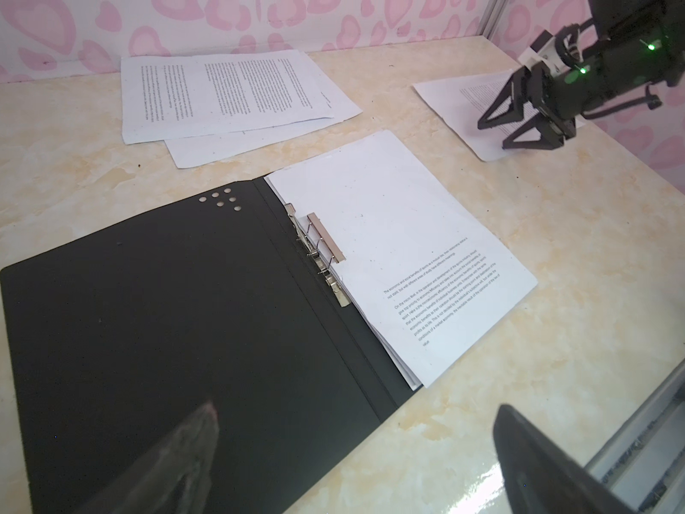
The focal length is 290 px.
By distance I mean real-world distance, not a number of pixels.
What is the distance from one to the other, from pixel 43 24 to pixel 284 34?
35.2cm

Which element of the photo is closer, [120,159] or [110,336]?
[110,336]

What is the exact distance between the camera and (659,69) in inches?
11.74

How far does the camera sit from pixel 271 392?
0.25 metres

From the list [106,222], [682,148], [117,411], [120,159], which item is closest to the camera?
[117,411]

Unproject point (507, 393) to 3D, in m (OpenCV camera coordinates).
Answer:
(0.164, 0.127, 0.280)

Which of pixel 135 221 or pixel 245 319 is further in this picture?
pixel 135 221

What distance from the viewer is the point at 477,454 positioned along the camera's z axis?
251 millimetres

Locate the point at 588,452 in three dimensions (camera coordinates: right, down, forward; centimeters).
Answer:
(23.1, 17.0, 26.2)

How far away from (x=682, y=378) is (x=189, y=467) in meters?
0.49

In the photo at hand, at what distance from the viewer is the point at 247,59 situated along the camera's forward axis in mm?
525

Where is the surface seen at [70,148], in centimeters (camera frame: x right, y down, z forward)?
(-34.0, -12.7, 37.4)

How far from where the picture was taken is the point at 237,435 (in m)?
0.23

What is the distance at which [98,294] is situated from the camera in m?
0.28

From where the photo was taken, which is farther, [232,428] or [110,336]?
[110,336]

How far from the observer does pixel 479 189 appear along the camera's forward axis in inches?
16.86

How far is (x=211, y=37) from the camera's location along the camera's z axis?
51.6 cm

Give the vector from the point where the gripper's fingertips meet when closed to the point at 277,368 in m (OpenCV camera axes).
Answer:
(-0.061, 0.043, 0.170)

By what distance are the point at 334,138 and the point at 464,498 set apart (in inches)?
16.95

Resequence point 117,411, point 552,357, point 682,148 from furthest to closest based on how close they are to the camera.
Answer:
point 682,148, point 552,357, point 117,411

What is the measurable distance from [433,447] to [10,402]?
1.128 feet

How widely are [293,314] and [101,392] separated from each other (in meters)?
0.16

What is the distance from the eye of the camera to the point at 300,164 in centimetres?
40.2

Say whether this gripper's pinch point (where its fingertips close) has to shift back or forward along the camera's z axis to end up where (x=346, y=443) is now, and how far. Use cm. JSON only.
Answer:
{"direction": "forward", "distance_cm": 14.7}

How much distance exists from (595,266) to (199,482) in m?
0.49

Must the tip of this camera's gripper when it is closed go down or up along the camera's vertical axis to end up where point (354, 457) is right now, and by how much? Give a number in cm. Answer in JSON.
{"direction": "down", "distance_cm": 10.5}

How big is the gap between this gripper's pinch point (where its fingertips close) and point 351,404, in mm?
177
